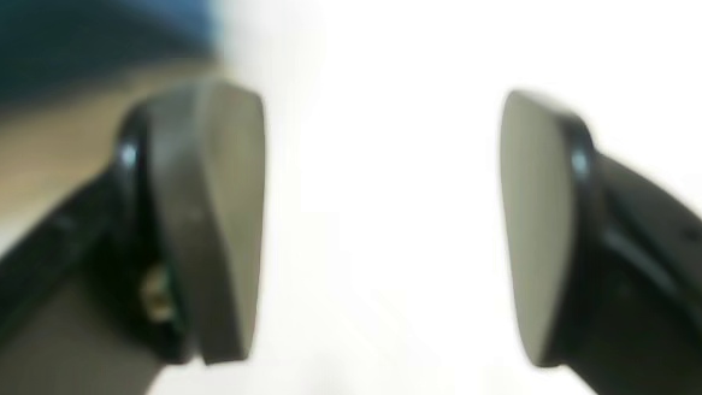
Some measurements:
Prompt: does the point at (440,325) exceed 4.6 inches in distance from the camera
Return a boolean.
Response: true

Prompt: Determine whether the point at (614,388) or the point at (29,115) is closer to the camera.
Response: point at (614,388)

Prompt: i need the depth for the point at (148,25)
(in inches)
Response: 7.6

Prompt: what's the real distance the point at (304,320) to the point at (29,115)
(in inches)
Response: 4.0

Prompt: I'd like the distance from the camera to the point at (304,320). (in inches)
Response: 7.7

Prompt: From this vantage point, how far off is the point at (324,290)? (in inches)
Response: 7.7

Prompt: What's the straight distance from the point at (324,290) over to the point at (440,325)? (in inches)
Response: 1.4

